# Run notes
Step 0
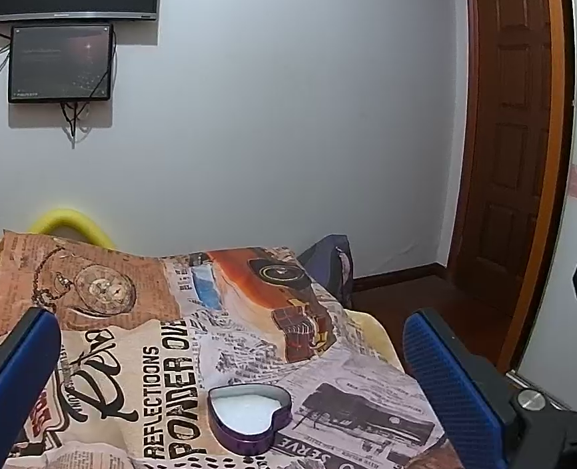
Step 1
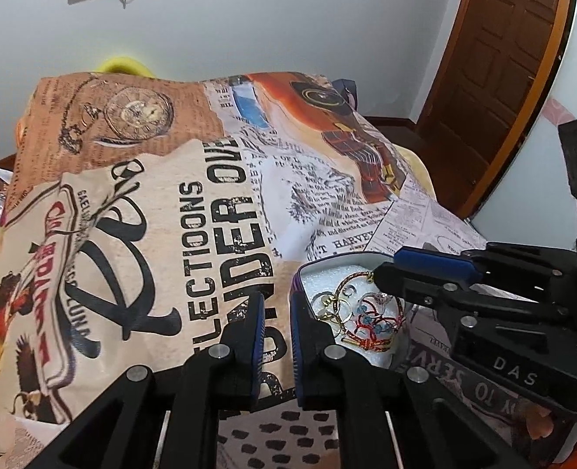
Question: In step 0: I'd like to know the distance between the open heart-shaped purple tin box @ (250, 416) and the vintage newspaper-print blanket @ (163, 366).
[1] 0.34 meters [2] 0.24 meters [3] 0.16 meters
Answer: [3]

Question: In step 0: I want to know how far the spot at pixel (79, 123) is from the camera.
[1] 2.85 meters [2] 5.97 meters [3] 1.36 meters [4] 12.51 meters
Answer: [3]

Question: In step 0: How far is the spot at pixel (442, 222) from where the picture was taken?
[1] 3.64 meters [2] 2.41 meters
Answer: [2]

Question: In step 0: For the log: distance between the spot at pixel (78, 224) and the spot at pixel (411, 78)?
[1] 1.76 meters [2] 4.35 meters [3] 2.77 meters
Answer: [1]

